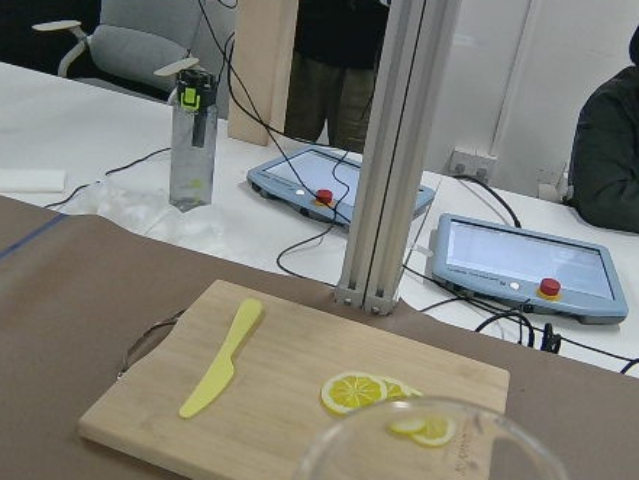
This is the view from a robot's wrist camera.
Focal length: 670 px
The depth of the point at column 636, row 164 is 128.0 cm.
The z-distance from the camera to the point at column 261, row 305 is 70.6 cm.
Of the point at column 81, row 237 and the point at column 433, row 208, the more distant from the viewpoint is the point at column 433, row 208.
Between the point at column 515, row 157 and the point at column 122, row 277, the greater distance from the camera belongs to the point at column 515, row 157.
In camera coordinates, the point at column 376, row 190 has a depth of 68.5 cm.
